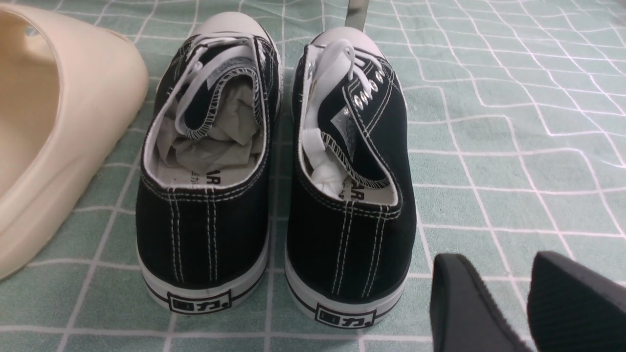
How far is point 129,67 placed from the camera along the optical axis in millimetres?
305

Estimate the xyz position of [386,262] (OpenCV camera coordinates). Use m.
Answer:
(0.028, 0.035, 0.197)

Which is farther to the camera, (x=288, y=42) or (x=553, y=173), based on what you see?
(x=288, y=42)

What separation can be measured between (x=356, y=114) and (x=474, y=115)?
0.688ft

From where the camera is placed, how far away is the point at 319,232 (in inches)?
7.69

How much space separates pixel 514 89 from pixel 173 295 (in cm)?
36.3

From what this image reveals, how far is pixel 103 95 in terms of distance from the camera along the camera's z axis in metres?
0.267

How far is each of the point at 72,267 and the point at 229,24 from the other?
17.3cm

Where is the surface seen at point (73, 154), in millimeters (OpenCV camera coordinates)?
(-136, -16, 244)

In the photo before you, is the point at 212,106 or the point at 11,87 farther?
the point at 11,87

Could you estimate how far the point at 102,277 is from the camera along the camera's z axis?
0.789 ft

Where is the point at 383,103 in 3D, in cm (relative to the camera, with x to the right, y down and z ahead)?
(3.1, -4.1, 22.7)

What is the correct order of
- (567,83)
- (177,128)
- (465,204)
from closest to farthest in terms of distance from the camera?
(177,128) → (465,204) → (567,83)

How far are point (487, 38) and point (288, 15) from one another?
23.0 centimetres

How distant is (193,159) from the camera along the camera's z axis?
0.246 meters

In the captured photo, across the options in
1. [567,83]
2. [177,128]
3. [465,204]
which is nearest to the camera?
[177,128]

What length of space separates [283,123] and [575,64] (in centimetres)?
33.3

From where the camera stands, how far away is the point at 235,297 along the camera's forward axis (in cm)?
22.4

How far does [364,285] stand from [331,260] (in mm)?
20

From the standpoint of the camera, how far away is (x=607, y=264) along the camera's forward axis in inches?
10.68

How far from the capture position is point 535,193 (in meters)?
0.315

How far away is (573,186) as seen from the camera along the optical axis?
323mm

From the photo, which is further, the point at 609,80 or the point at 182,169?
the point at 609,80
